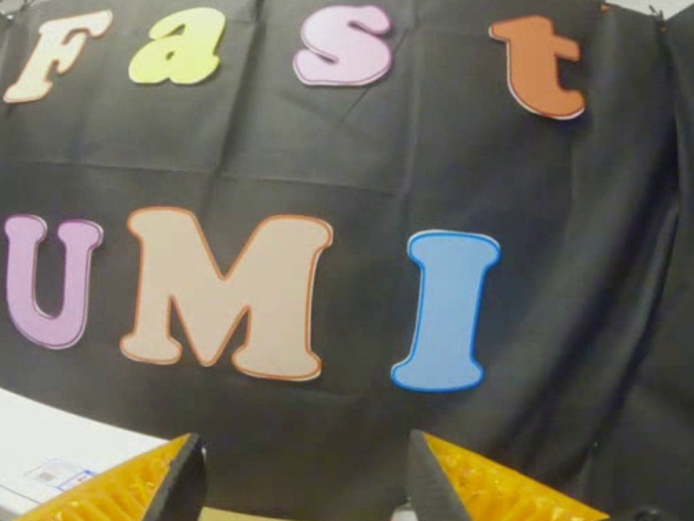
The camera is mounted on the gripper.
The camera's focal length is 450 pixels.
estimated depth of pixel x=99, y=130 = 73.2 cm
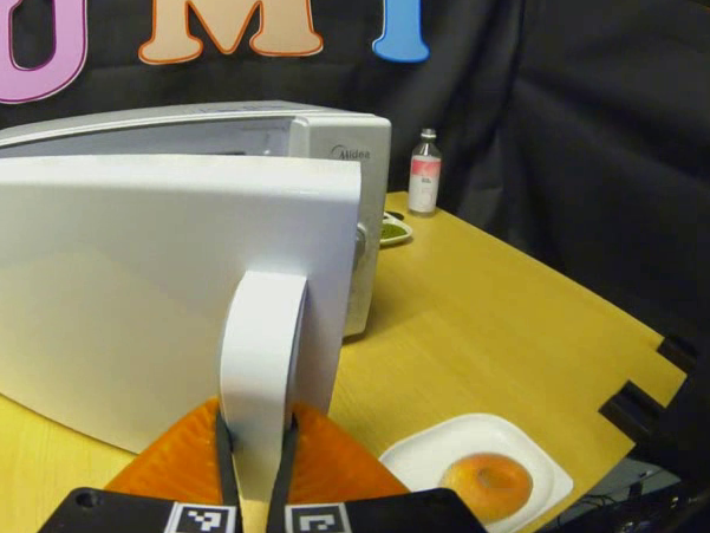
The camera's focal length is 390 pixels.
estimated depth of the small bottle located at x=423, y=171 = 66.0 cm
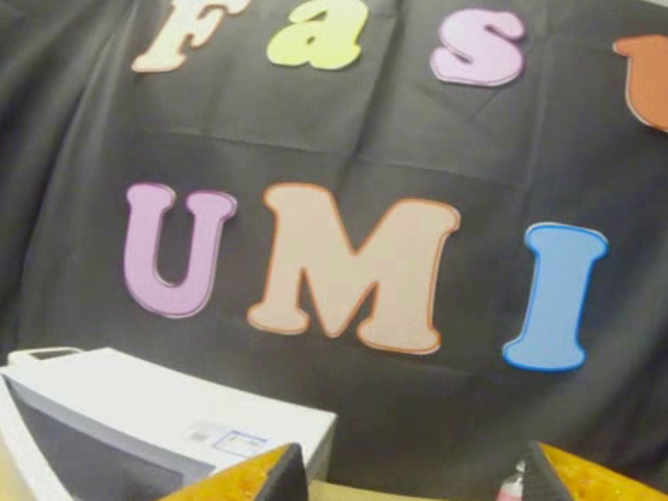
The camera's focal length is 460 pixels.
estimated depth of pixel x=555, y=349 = 72.9 cm
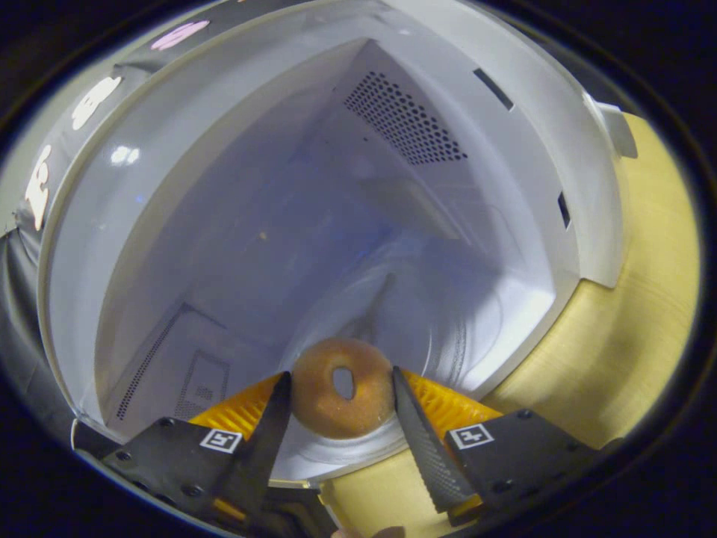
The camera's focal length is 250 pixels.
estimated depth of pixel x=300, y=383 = 11.7 cm
